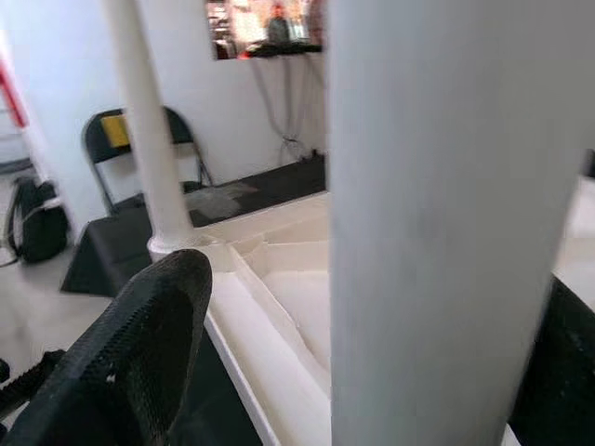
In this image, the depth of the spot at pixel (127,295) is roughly 7.1 centimeters.
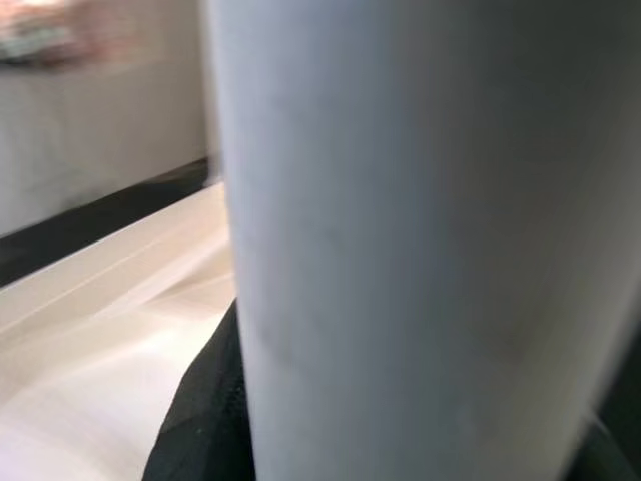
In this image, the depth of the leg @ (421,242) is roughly 5.3 centimeters.
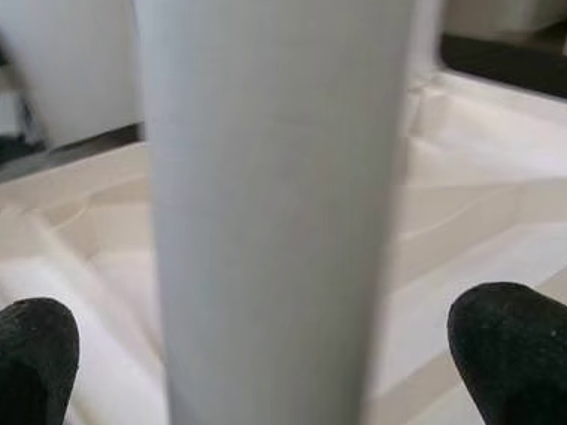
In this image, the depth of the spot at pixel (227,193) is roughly 7.9 centimeters.
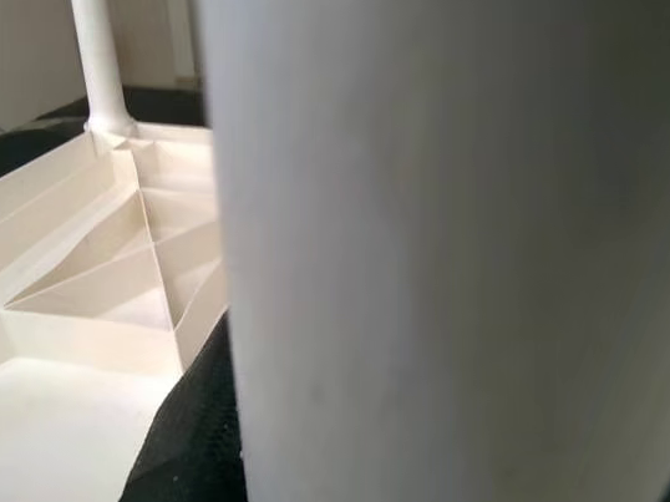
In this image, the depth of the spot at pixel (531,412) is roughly 5.9 centimeters.
